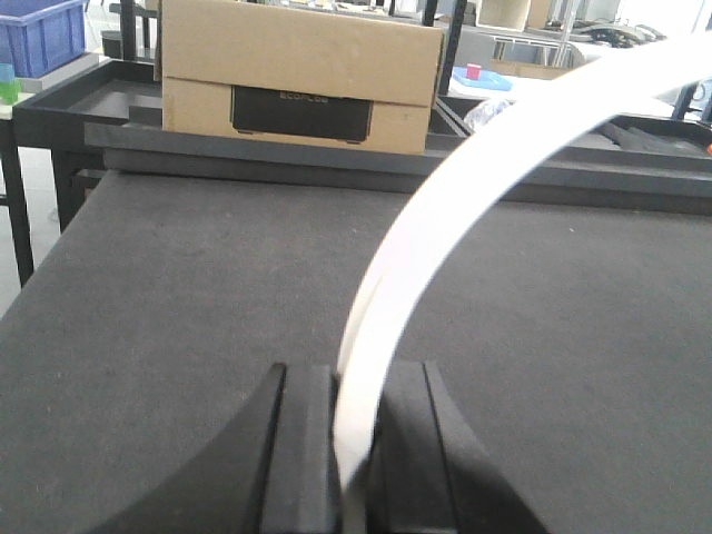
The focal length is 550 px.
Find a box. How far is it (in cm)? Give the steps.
Location: (295, 72)
Edge pixels: (161, 61), (434, 90)
Size in the image = sqrt((434 - 161)^2 + (90 - 61)^2) = 275 px
Real size ≈ 44.8 cm
Depth = focal length * real size / size in the image = 550 * 44.8 / 275 = 89.6 cm
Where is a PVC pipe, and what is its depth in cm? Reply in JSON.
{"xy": [428, 223], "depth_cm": 9.1}
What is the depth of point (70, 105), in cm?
138.9
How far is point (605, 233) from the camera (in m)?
0.96
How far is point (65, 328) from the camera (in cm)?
57.0
